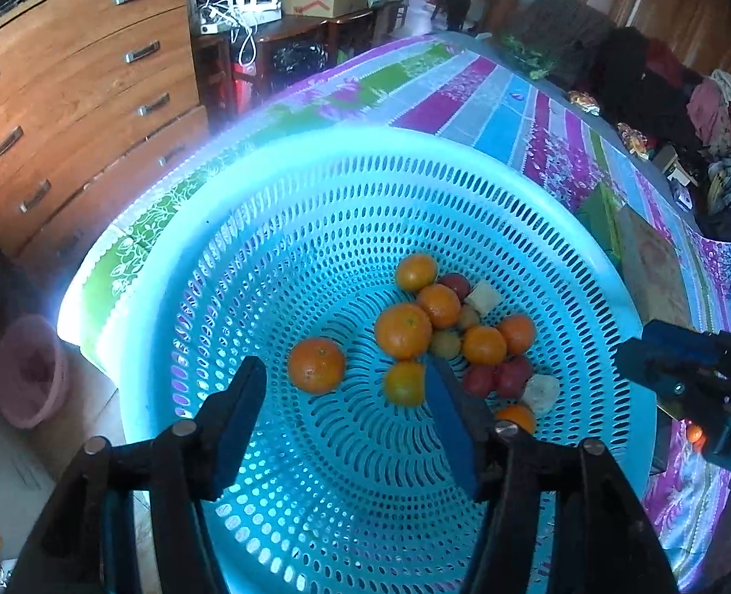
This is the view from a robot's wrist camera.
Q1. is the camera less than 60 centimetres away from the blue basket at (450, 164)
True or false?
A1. True.

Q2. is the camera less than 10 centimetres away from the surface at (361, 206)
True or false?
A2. False.

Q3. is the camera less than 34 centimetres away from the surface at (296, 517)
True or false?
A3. True.

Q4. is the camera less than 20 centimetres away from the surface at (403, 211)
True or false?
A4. False.

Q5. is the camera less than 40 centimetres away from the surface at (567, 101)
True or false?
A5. False.

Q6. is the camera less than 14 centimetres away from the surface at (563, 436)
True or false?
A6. False.

